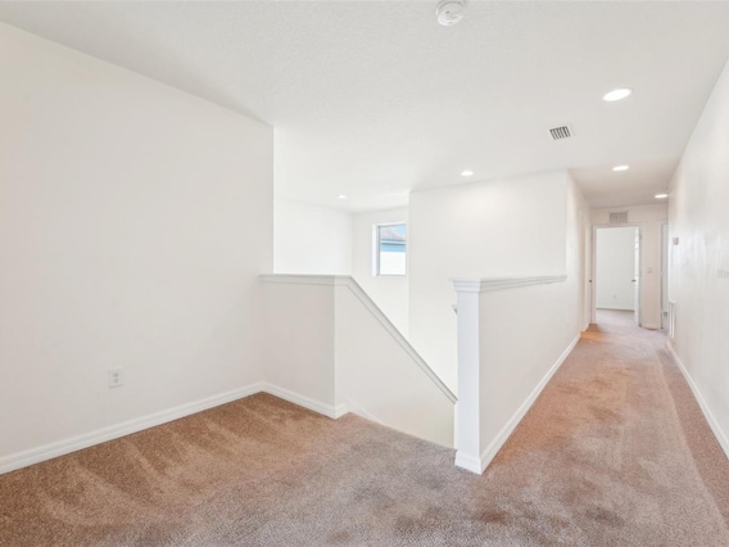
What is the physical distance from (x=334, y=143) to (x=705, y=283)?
10.4 feet

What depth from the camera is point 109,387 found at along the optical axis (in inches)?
83.7

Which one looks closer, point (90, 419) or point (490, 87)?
point (90, 419)

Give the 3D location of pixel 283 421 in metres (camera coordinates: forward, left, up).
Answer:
(2.40, 0.55, -1.00)

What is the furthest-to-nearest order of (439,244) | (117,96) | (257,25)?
1. (439,244)
2. (117,96)
3. (257,25)

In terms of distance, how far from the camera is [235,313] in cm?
279

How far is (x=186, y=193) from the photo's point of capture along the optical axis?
2.49 m

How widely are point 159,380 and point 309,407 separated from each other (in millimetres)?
1035

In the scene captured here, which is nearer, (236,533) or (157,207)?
(236,533)

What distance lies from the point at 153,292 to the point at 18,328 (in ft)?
2.22

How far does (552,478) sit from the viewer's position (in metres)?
1.81

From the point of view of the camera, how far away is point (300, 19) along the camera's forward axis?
178 centimetres

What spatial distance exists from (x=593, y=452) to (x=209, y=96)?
11.0 feet

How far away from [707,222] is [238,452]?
345 cm

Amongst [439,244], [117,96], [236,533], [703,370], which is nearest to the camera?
[236,533]

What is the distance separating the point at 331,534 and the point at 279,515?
0.26 meters

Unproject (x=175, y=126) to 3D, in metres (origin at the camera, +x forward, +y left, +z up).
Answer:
(2.43, 1.31, 1.02)

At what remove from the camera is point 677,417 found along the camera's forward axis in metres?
2.58

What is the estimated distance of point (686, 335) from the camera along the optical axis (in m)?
3.50

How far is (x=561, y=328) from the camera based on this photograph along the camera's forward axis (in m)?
4.17

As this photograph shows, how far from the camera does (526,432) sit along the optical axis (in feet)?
7.69

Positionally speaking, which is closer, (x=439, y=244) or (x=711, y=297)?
(x=711, y=297)

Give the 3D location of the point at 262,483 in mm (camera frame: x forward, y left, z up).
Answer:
(1731, 500, -1022)
